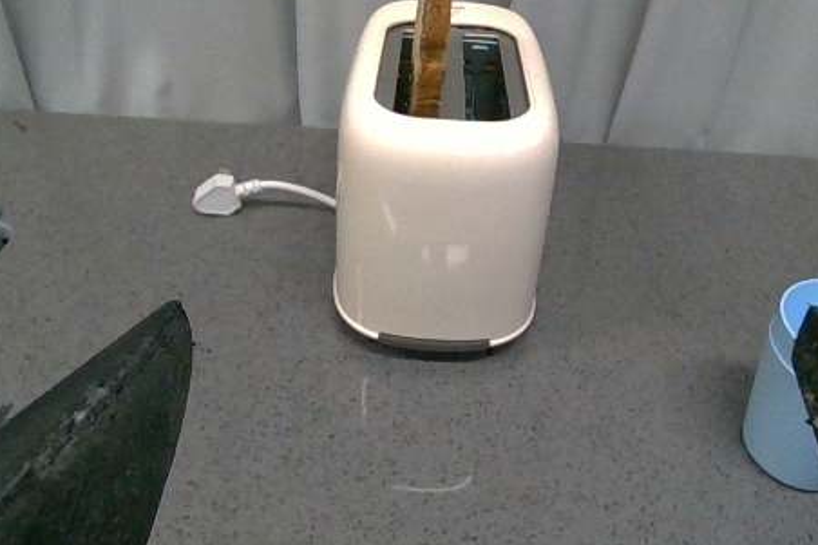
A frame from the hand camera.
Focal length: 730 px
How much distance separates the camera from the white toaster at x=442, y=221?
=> 0.402 m
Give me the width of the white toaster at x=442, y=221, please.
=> 0.120 m
